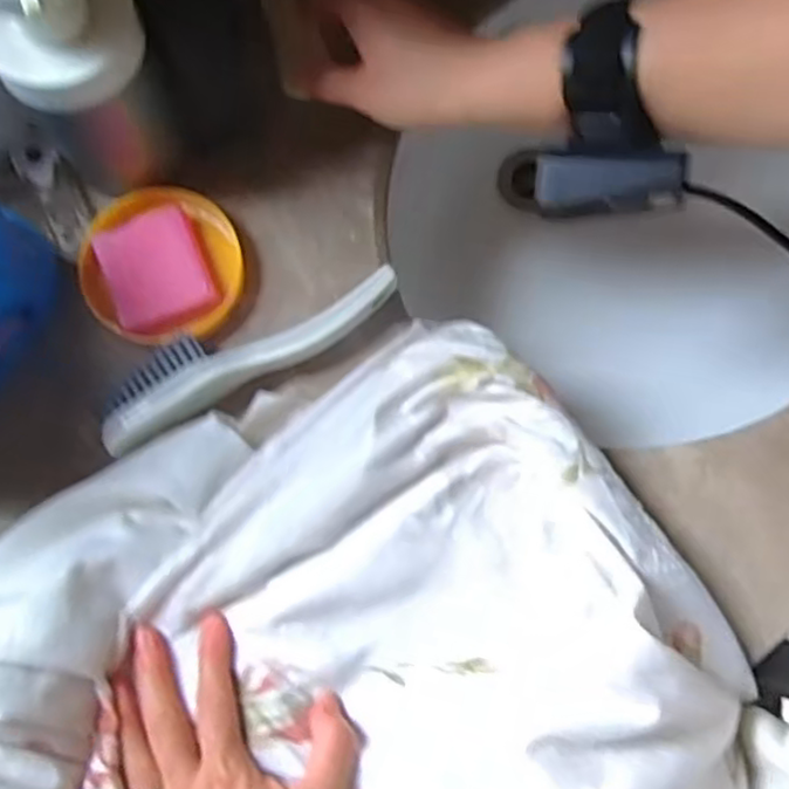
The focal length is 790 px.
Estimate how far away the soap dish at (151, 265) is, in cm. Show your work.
Endpoints: (77, 265), (245, 265)
Physical size ~ 10.5 cm
Apparent size = 245 - 77 = 168 px
Distance = focal length * physical size / apparent size = 790 * 10.5 / 168 = 49.4 cm
